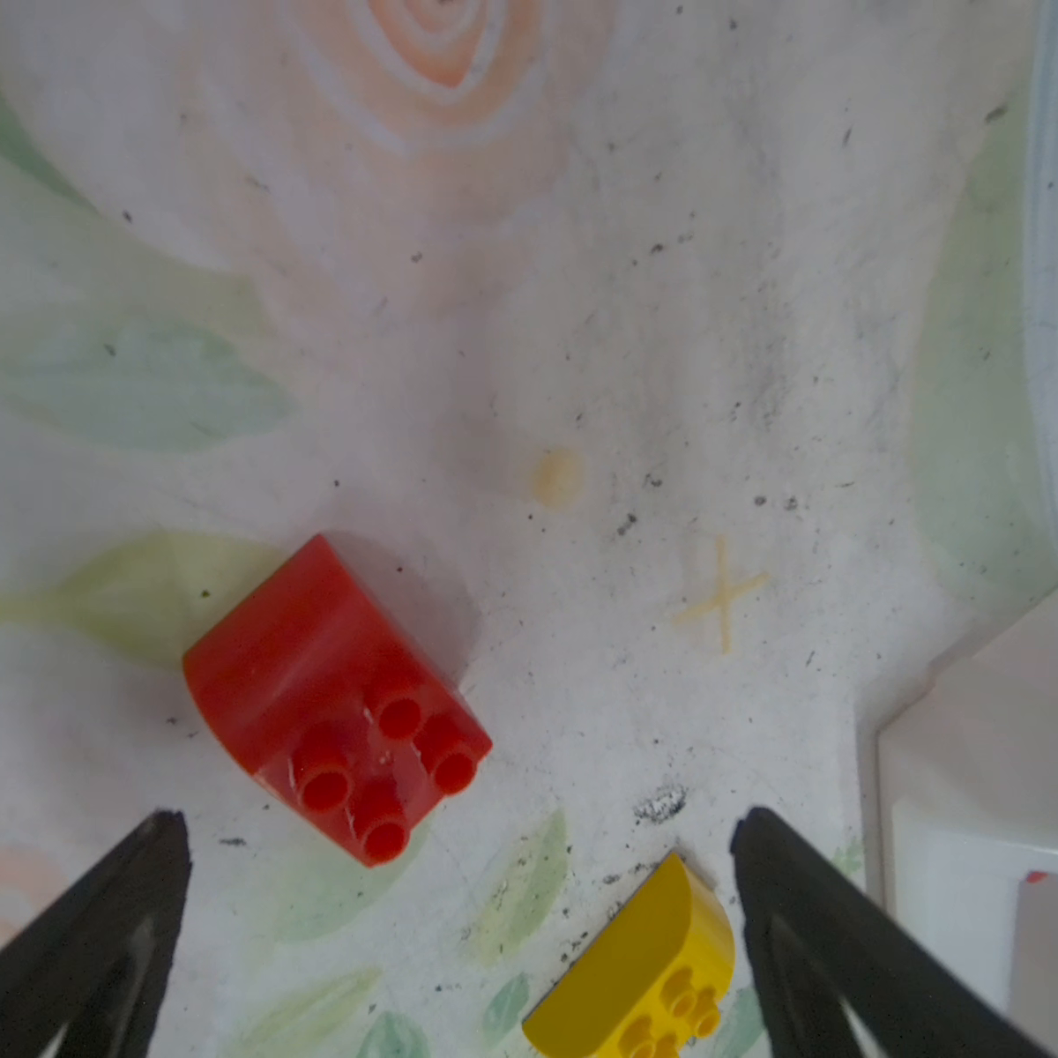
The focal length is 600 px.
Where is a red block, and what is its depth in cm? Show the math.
Location: (329, 707)
Opposite edges: (240, 604), (426, 814)
Apparent size = √((426 − 240)² + (814 − 604)²) = 281 px
Real size ≈ 5.1 cm
Distance = focal length × real size ÷ apparent size = 600 × 5.1 ÷ 281 = 10.9 cm
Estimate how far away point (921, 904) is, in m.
0.18
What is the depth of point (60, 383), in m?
0.09
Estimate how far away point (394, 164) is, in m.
0.10
